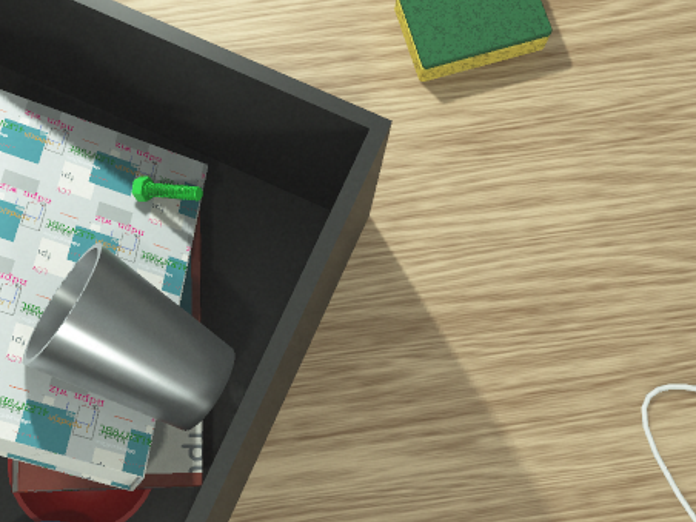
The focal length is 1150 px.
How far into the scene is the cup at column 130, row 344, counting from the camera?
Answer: That's 537 millimetres.
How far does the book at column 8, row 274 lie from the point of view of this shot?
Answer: I'd estimate 586 millimetres.
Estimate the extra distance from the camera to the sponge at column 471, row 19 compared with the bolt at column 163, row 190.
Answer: It's 123 millimetres deeper.
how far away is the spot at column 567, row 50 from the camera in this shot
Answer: I'd estimate 783 millimetres.
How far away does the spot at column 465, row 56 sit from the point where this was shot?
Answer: The depth is 749 millimetres.
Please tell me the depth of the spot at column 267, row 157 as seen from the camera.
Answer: 697 millimetres, roughly.
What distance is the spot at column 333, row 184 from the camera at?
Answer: Roughly 690 millimetres.
